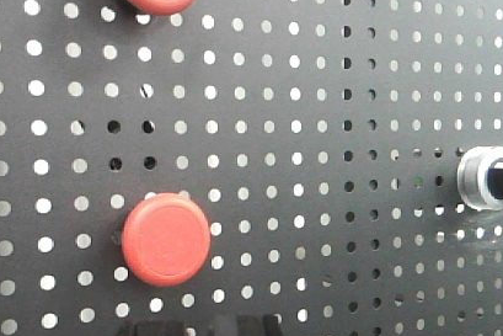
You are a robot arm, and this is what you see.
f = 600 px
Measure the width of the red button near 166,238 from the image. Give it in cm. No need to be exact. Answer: I'd put it at 4 cm.
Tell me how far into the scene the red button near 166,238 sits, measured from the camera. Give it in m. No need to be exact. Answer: 0.25 m from the camera.
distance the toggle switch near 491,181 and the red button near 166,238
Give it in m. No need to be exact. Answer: Estimated: 0.20 m.
